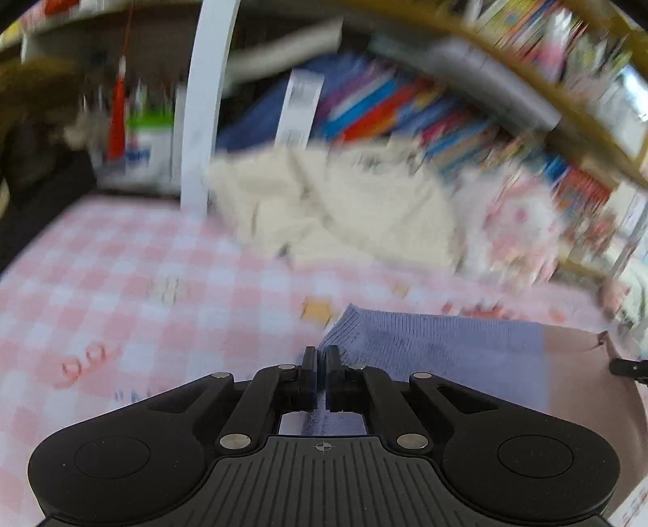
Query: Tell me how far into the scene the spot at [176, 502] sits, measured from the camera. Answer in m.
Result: 0.039 meters
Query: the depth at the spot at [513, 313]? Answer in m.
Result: 0.351 meters
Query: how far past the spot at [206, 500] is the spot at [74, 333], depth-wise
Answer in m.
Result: 0.137 meters
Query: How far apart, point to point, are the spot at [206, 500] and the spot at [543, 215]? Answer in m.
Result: 0.451 meters
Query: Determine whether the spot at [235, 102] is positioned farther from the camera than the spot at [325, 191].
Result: yes
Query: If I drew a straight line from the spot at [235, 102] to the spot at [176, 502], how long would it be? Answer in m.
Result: 0.485 meters
